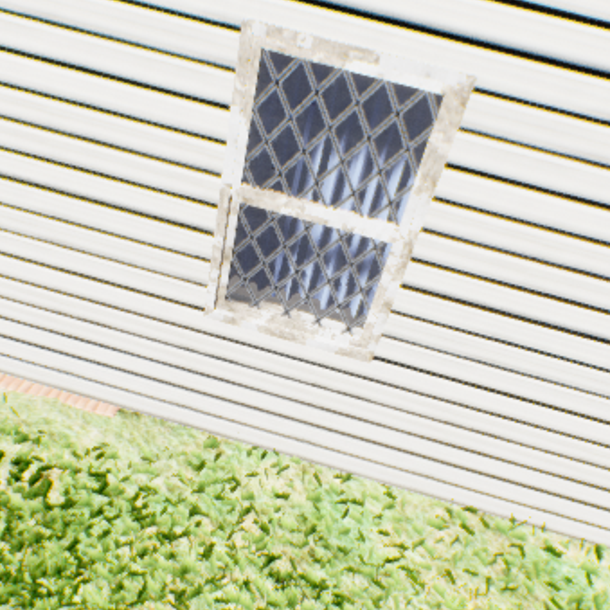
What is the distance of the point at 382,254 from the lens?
11.3ft

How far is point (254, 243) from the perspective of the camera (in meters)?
3.55

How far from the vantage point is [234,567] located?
304 cm

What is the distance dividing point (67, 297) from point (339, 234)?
1730mm

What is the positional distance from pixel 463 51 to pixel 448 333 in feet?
4.62

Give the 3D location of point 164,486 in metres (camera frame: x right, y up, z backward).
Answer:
(-0.88, -1.14, -3.49)

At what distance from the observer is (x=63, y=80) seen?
2.88 meters

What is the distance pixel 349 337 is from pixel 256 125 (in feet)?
4.25

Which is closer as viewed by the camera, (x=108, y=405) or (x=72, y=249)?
(x=72, y=249)

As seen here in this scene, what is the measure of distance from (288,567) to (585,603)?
187 centimetres

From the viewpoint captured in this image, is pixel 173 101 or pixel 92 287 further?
pixel 92 287

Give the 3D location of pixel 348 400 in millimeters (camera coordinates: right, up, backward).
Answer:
(269, -610, -3603)

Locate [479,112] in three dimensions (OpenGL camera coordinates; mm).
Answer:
(760, 832, -2648)

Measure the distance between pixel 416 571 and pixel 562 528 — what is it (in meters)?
1.16

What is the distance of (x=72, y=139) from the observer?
3.03 m

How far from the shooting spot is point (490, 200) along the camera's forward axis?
112 inches

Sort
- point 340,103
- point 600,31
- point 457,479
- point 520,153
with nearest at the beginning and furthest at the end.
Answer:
point 600,31 < point 520,153 < point 340,103 < point 457,479

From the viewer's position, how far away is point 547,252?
291cm

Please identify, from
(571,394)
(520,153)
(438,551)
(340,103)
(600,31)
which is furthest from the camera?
(438,551)

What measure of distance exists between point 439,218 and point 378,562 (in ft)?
6.71

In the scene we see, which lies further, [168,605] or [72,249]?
[72,249]

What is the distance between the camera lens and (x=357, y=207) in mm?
3327

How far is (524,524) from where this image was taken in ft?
12.8
